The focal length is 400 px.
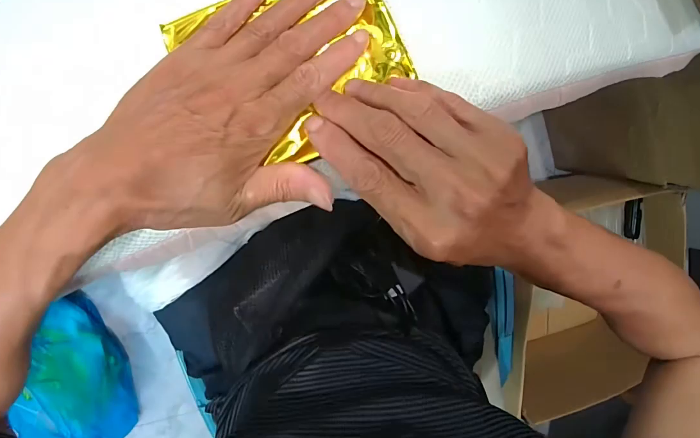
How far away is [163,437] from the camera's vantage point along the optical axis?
0.90m

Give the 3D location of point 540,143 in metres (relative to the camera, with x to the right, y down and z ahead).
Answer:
(0.482, -0.198, 0.899)

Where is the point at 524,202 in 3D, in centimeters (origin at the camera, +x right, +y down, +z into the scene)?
(9.9, -1.2, 20.8)

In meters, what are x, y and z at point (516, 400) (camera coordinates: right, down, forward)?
(0.319, 0.311, 0.620)

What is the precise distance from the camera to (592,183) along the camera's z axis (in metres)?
0.87

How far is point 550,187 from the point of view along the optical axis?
893 millimetres

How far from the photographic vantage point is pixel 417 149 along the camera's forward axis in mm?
191

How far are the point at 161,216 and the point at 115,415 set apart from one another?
0.89m

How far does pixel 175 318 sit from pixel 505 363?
52.8 cm

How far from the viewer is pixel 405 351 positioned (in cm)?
35.3

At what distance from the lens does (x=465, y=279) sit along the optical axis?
18.49 inches

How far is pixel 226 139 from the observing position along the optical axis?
7.57 inches

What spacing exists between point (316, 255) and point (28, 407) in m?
0.91

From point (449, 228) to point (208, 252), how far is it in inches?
12.19

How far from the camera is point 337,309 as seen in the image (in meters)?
0.40

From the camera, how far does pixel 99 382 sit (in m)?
0.73
